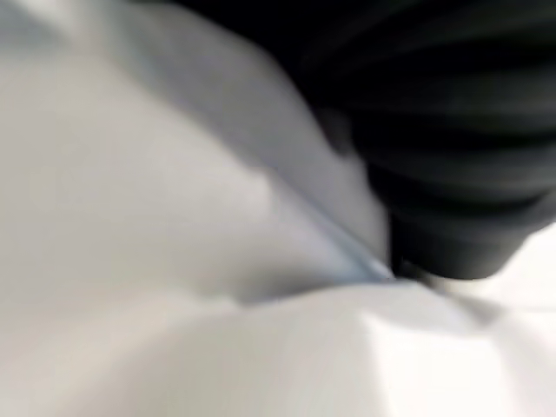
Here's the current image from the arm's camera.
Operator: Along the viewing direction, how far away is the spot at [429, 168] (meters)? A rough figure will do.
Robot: 0.07 m
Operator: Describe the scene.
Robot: The view is a blurry close-up, mostly filled by a pale grey-white, softly creased surface that looks like fabric. A dark, ridged black object comes in from the upper right. The lower right is very bright.
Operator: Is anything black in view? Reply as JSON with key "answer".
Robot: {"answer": "yes"}
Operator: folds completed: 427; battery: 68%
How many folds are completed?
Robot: 427 folds
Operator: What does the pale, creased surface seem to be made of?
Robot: Fabric, it seems
